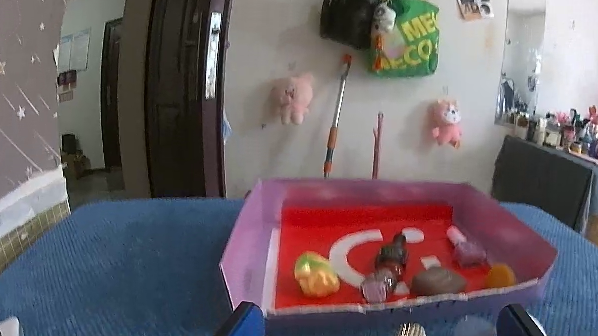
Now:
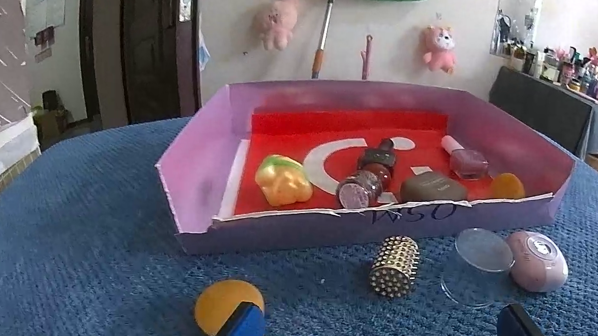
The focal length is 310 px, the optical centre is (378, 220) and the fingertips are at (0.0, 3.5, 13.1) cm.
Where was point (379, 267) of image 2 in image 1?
out of view
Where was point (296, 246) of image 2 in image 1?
[330, 331]
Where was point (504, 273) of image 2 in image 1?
out of view
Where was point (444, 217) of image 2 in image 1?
[447, 308]
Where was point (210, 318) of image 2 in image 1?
out of view
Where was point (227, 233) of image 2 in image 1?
[277, 322]
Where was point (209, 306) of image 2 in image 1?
out of view
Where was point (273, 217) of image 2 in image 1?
[315, 314]
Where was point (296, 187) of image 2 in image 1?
[328, 283]
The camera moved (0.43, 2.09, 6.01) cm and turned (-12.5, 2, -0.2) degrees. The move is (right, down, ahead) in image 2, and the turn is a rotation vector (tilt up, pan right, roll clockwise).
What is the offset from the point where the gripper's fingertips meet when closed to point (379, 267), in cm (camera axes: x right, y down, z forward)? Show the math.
Match in image 1: out of view, so can't triangulate
Depth ≈ 17.0 cm
Right of the camera = (x - centre x) × depth / focal length = (379 - 378) × 17.0 / 310 = 0.1 cm
Down from the camera = (y - centre y) × depth / focal length = (267 - 220) × 17.0 / 310 = 2.6 cm
From the fingertips = (right, down, depth) - fingertips = (0.1, 2.6, 17.0) - (0.0, 3.5, 13.1) = (0.1, -0.9, 3.9) cm
Would the fingertips close on that exact spot? no
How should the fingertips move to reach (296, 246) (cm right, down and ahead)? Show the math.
Match in image 1: (330, 331)
Lens distortion: small
With the camera's turn undone = (330, 331) rotated by (12.5, -2, 0.2) degrees = (321, 259)
Disparity in x = 321 - 296 = 25 px
Pixels from centre = 321 - 378 = -57 px
Depth = (focal length × move right - pixels from centre × move ahead) / disparity = (310 × 0.43 - (-57) × 6.01) / 25 = (133.3 - (-342.57)) / 25 = 475.87 / 25 = 19.0 cm
Right of the camera = (x - centre x) × depth / focal length = (296 - 378) × 19.0 / 310 = -5.0 cm
Down from the camera = (y - centre y) × depth / focal length = (246 - 220) × 19.0 / 310 = 1.6 cm
From the fingertips = (right, down, depth) - fingertips = (-5.0, 1.6, 19.0) - (0.0, 3.5, 13.1) = (-5.0, -1.9, 5.9) cm
Would the fingertips close on that exact spot? no
